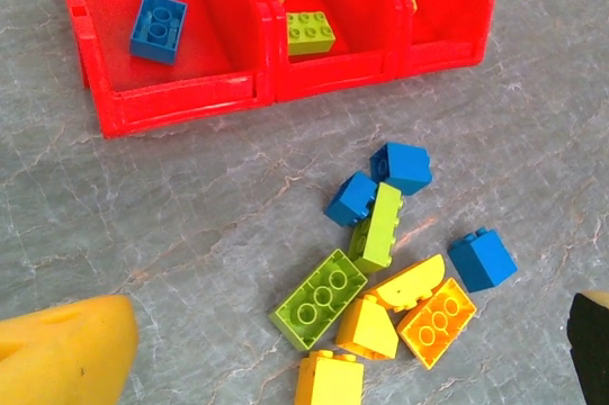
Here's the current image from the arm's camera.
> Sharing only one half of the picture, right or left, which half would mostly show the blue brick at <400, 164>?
right
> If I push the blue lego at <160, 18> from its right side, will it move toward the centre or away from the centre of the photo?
away from the centre
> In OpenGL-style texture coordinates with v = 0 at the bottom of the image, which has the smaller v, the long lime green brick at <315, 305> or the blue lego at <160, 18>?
the long lime green brick
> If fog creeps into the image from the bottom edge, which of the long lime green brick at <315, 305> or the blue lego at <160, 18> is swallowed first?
the long lime green brick
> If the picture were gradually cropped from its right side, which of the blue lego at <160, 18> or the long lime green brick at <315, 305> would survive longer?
the blue lego
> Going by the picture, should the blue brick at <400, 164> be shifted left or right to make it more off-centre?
right
